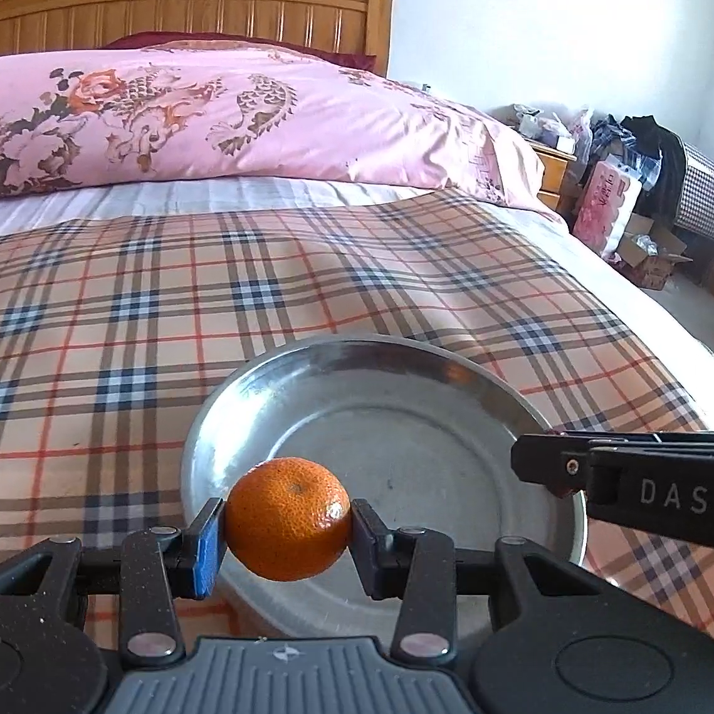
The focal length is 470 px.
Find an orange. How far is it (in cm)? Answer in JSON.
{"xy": [286, 519], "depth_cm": 12.7}
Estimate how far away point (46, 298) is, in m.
0.36
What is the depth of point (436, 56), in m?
1.58
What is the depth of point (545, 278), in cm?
38.7
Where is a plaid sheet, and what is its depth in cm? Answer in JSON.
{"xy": [11, 392], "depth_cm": 27.3}
